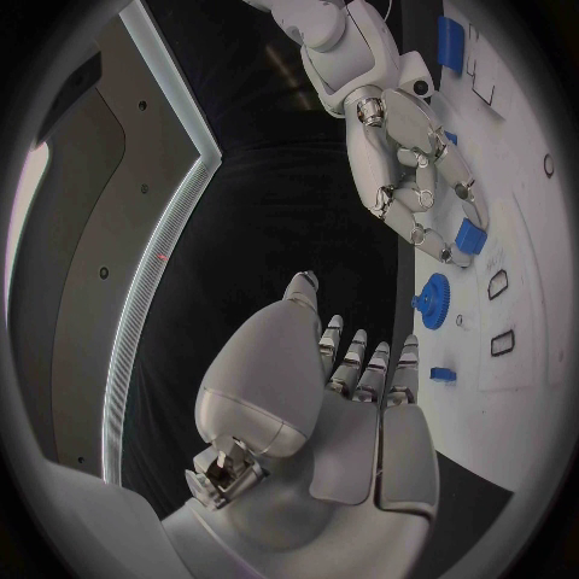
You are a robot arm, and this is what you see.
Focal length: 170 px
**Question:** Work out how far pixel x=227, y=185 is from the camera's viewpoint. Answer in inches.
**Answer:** ~46.6 inches.

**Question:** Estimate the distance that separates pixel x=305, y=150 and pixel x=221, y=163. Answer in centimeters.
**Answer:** ~101.5 centimeters.

